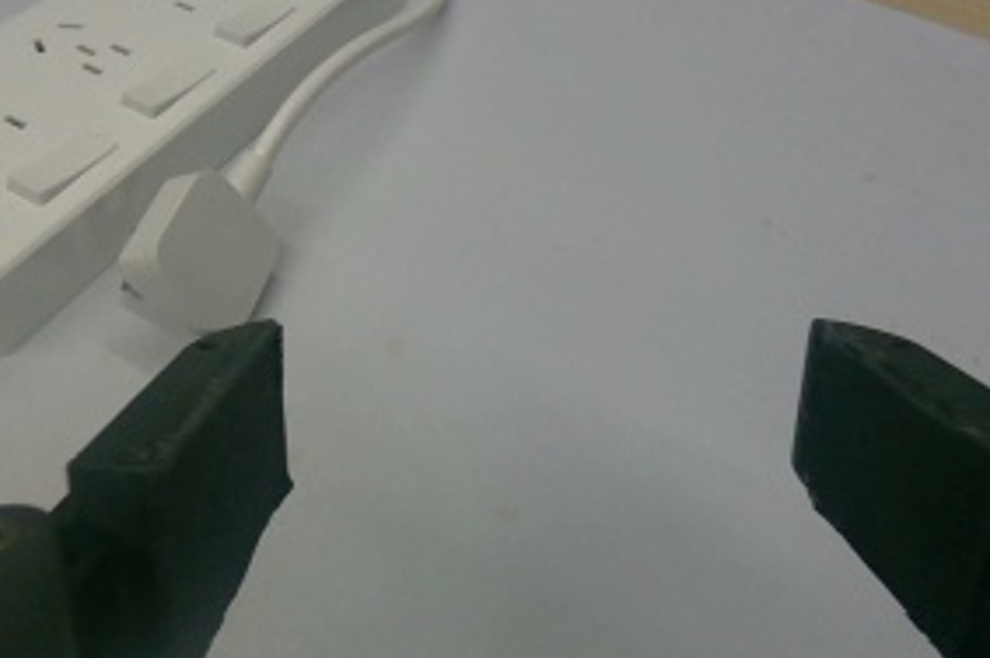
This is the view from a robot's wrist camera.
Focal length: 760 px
From where this photo was taken, how far away is the plug? Tell me briefly. -> Looks like 201 millimeters.
How wide is the plug from the gripper's point of view? Tell me briefly. -> I'd estimate 36 millimeters.
